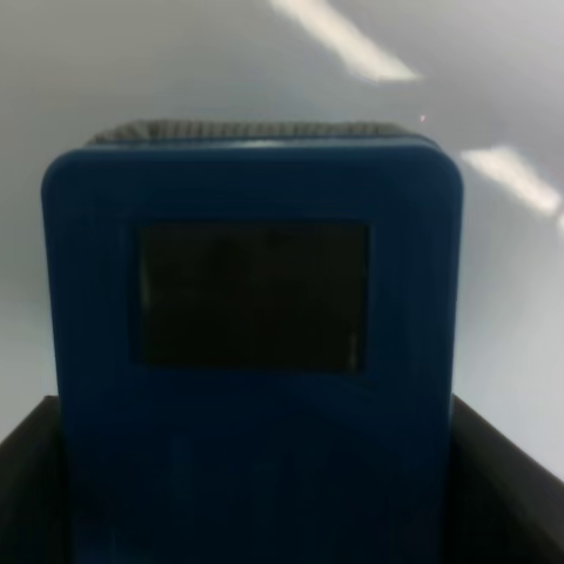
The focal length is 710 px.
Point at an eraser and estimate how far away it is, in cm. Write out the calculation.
Pixel: (252, 354)
Edges: (55, 343), (452, 343)
Apparent span = 452 − 55 = 397 px
Physical span ≈ 5.7 cm
Distance from the camera = focal length × physical span / apparent span = 710 × 5.7 / 397 = 10.2 cm
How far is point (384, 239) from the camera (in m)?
0.098
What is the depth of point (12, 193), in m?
0.169
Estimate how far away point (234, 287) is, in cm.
10.1
